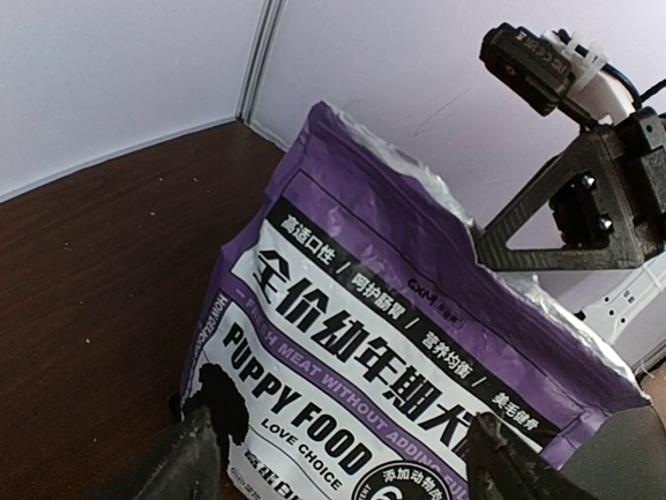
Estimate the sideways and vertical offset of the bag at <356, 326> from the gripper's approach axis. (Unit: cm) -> 0.7 centimetres to the right, then 4.7 centimetres down
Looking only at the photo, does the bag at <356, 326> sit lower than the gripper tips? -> no
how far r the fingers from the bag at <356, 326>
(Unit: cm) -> ~11.9 centimetres
